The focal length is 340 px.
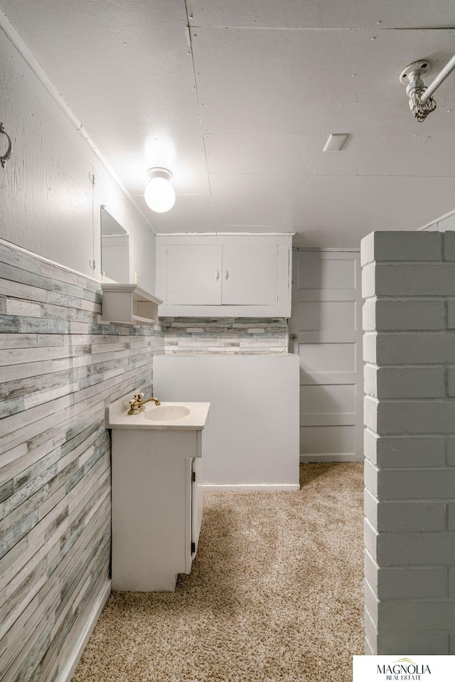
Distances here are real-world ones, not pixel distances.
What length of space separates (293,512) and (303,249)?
2576 mm

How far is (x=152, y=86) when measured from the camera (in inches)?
51.3

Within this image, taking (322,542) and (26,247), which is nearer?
(26,247)

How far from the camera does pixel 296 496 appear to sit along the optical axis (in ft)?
9.65

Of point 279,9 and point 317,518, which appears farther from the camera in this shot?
point 317,518

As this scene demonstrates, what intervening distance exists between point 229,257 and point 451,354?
248cm

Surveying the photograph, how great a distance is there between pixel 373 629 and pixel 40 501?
3.72 ft

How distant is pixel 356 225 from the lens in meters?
2.97

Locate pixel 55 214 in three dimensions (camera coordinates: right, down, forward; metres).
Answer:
(-0.67, -0.49, 1.33)

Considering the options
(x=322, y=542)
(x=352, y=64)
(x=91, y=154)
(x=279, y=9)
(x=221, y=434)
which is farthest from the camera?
(x=221, y=434)

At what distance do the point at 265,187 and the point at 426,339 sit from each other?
159 centimetres

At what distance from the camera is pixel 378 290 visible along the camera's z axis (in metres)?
0.98

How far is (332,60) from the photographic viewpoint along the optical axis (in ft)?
3.83

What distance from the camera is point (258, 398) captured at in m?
3.09

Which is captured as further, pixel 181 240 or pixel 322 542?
pixel 181 240

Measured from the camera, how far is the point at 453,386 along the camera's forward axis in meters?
0.98

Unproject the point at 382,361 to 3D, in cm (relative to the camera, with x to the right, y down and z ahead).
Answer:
(44, 6, 98)

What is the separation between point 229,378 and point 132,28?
2.45 meters

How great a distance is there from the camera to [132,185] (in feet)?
7.11

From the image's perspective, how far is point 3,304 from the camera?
1.00 m

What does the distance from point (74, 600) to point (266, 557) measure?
3.69 ft

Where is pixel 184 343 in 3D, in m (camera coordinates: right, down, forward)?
(-0.45, 0.02, 3.58)

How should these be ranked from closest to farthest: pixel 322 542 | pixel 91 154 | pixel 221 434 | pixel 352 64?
pixel 352 64 < pixel 91 154 < pixel 322 542 < pixel 221 434
